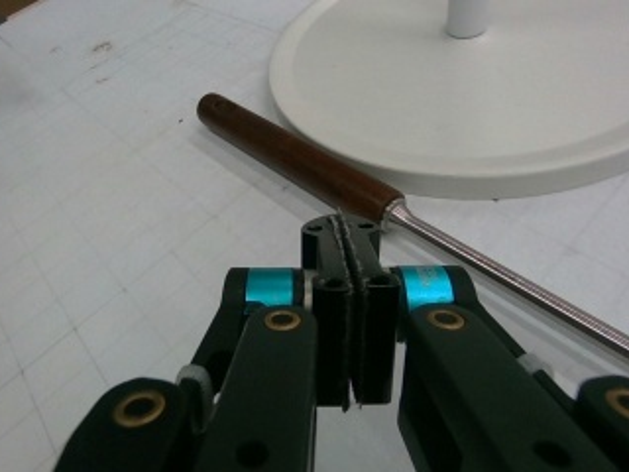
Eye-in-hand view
From the viewpoint of this photo, point (329, 264) is 3.4 in away.
A string stretched from point (203, 122) to point (329, 264) would measure 6.3 in.
In the comparison between point (388, 223) and point (217, 48), the closer to the camera is point (388, 223).
